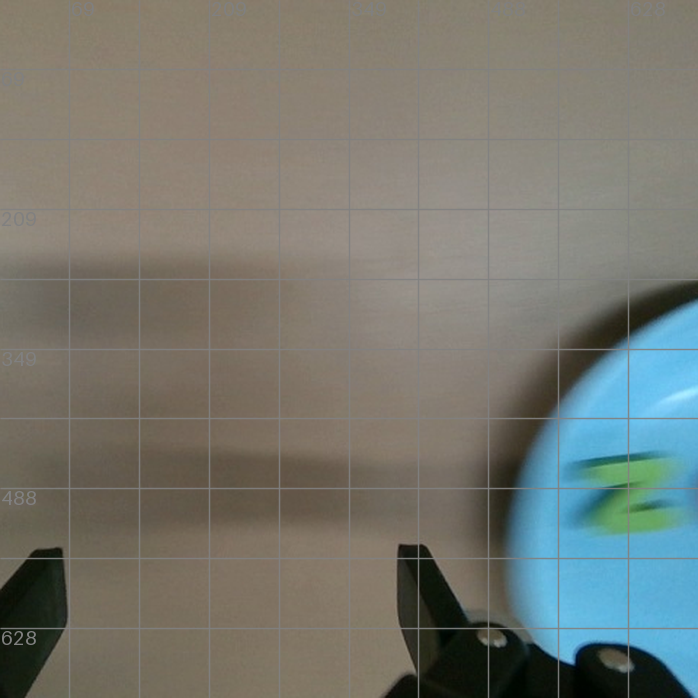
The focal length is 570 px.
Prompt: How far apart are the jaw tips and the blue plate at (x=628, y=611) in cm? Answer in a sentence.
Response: The blue plate at (x=628, y=611) sits 17.4 cm from the gripper's fingertips.

